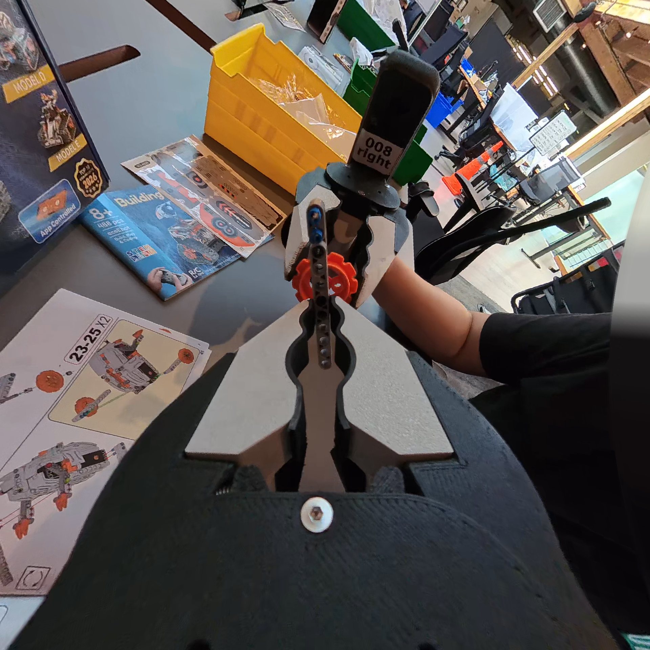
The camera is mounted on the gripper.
(1) Pixel column 168, row 439 is how far from the camera? Use millimetres.
Solution: The camera is 67 millimetres from pixel column 168, row 439.
(2) Give the 3D distance separating pixel column 472, row 377 and pixel column 166, row 188. Use millimetres.
Solution: Around 1630 millimetres.
(3) Say how far pixel column 15, row 187 is from pixel column 168, row 439. Use millimetres.
Solution: It comes to 237 millimetres.
(4) Compared with pixel column 472, row 377, is pixel column 15, row 187 closer to the camera? (Y/N)
Solution: Y
(5) what's the gap in depth from pixel column 42, row 187 to pixel column 599, row 565
Use millimetres.
Solution: It's 41 millimetres deeper.
(6) 260 millimetres — is pixel column 314, row 374 closer than that to the camera? (Y/N)
Solution: N
(7) How far from the camera would you say pixel column 166, row 188 is? Use millimetres.
Solution: Roughly 325 millimetres.
(8) Please determine how far apart pixel column 599, row 565 and pixel column 314, row 374 are. Use millimetres.
Solution: Approximately 311 millimetres.
